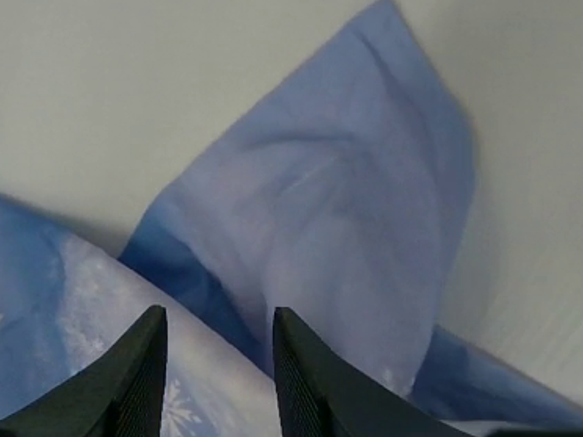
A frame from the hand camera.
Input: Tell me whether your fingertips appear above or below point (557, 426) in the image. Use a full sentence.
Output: The fingertips appear above point (557, 426) in the image.
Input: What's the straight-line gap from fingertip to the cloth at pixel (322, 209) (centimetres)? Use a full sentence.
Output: From the fingertips, the distance to the cloth at pixel (322, 209) comes to 11.6 cm.
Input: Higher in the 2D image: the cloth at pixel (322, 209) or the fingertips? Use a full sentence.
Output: In the 2D image, the cloth at pixel (322, 209) appears higher than the fingertips.
